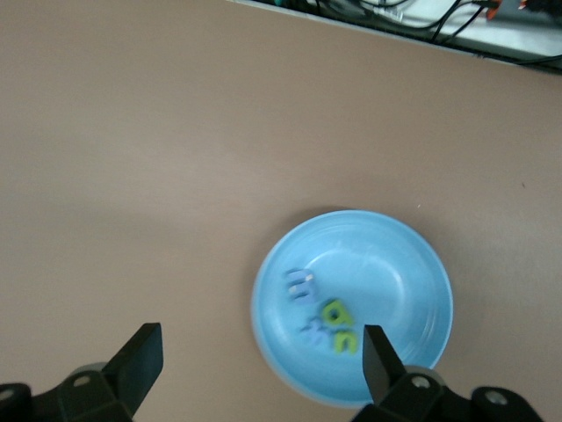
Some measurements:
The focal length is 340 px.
**Question:** Let me know the depth of the blue plate at (299,356).
**Answer:** ~36.2 cm

**Question:** Let me know the depth of the point at (398,348).
**Answer:** ~36.0 cm

**Question:** Let me know the depth of the point at (536,385).
**Answer:** ~35.7 cm

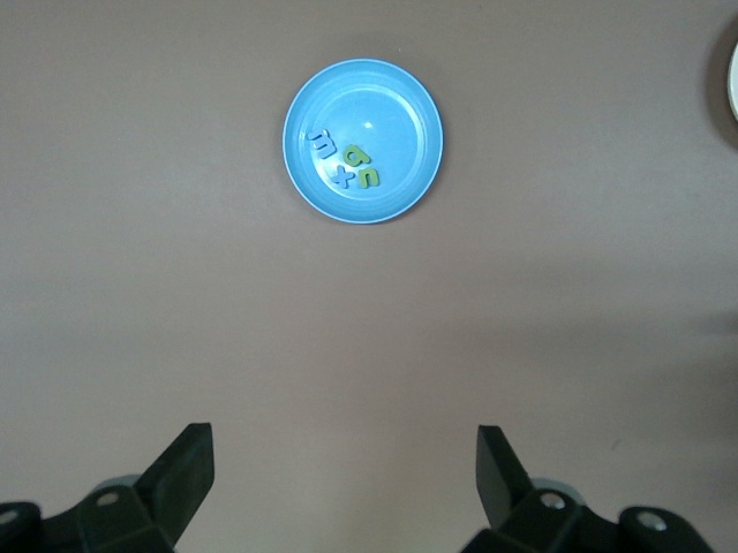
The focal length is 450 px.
**Question:** Let me know the depth of the blue plate at (397,108).
**Answer:** ~56.2 cm

**Question:** Let me know the depth of the point at (130,286).
**Answer:** ~62.1 cm

**Question:** Let me know the depth of the point at (393,167).
**Answer:** ~57.5 cm

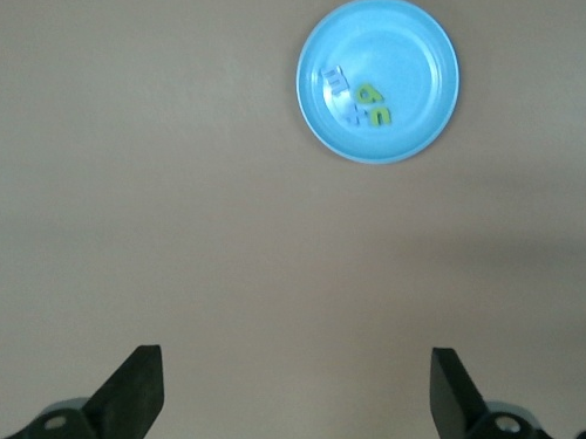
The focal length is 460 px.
**Question:** Let me know the depth of the point at (247,345).
**Answer:** ~67.1 cm

**Question:** Let me know the depth of the blue plate at (421,39).
**Answer:** ~54.3 cm

**Question:** Let me know the depth of the point at (311,290).
**Answer:** ~64.0 cm

